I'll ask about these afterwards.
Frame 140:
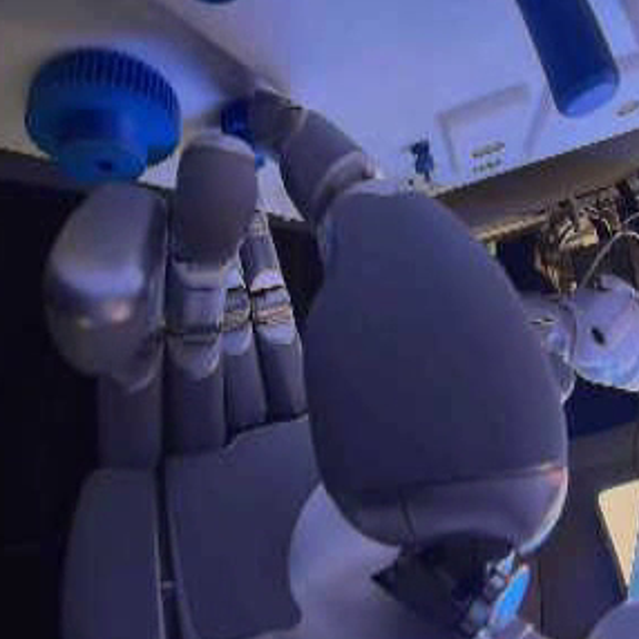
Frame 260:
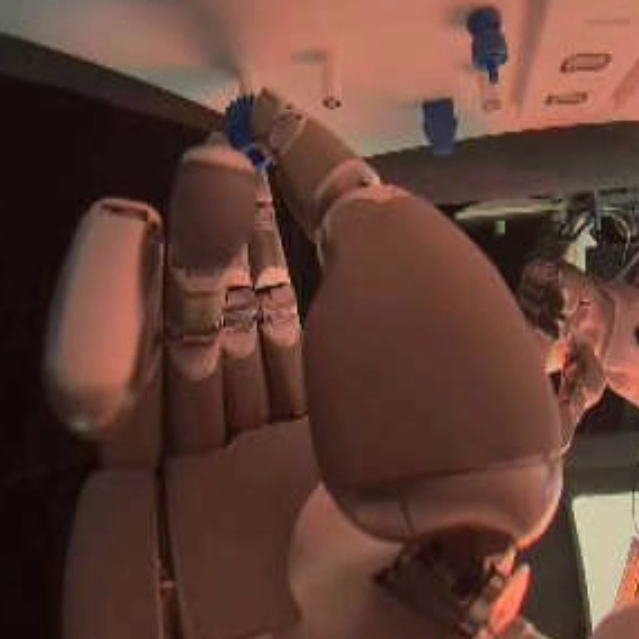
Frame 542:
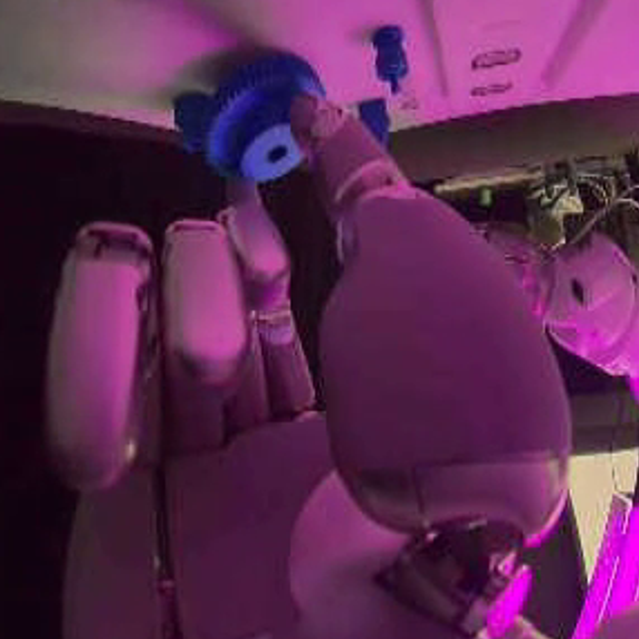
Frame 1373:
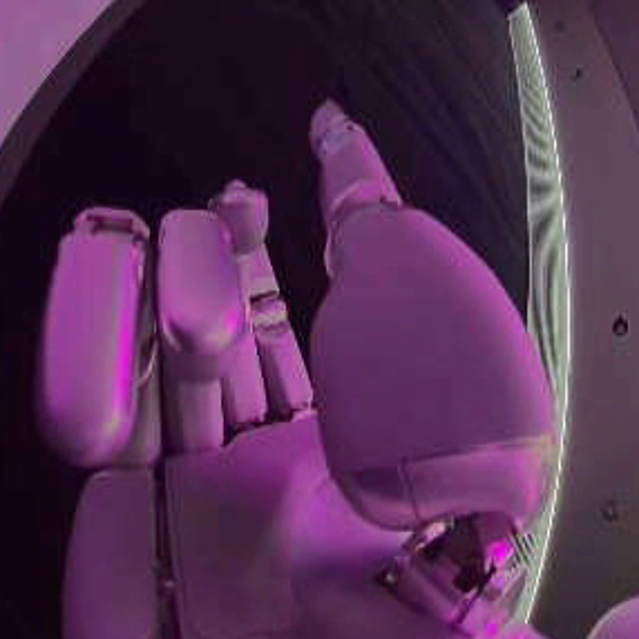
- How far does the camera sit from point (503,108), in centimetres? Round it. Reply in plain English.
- Measured from the camera, point (503,108) is 138cm away.
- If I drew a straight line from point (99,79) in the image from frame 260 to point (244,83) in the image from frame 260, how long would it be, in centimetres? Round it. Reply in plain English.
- Straight-line distance, point (99,79) in the image from frame 260 to point (244,83) in the image from frame 260: 7cm.
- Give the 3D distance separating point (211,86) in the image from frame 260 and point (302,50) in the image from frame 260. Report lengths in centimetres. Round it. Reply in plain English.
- The direct distance between point (211,86) in the image from frame 260 and point (302,50) in the image from frame 260 works out to 5cm.
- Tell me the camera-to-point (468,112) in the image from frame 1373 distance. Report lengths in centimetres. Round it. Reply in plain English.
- The range from the camera to point (468,112) in the image from frame 1373 is 113cm.
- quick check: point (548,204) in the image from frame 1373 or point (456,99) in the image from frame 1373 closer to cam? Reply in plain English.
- Between point (548,204) in the image from frame 1373 and point (456,99) in the image from frame 1373, the lens is nearest to point (456,99) in the image from frame 1373.
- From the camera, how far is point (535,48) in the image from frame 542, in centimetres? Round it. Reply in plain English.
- Looking through the camera, point (535,48) in the image from frame 542 is about 9cm away.
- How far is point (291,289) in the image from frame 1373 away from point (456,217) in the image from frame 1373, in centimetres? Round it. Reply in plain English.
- The distance of point (291,289) in the image from frame 1373 from point (456,217) in the image from frame 1373 is about 72cm.
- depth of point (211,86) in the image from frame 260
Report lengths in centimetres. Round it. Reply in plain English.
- The camera sees point (211,86) in the image from frame 260 at a depth of 12cm.
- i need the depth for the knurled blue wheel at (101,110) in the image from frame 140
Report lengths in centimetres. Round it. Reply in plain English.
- The camera sees the knurled blue wheel at (101,110) in the image from frame 140 at a depth of 7cm.
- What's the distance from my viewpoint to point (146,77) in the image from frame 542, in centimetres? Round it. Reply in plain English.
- The distance between the lens and point (146,77) in the image from frame 542 is 10cm.
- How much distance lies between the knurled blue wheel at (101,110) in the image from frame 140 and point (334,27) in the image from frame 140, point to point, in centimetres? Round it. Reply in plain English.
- The segment joining the knurled blue wheel at (101,110) in the image from frame 140 and point (334,27) in the image from frame 140 has a length of 8cm.
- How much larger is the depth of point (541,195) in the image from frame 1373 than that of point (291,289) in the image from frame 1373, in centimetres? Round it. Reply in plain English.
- Taking point (291,289) in the image from frame 1373 as the reference, point (541,195) in the image from frame 1373 is farther away by 69cm.
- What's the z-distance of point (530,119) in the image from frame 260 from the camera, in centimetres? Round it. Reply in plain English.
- Measured from the camera, point (530,119) in the image from frame 260 is 15cm away.
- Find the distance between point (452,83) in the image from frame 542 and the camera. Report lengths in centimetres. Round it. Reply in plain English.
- Relative to the camera, point (452,83) in the image from frame 542 sits at a depth of 13cm.
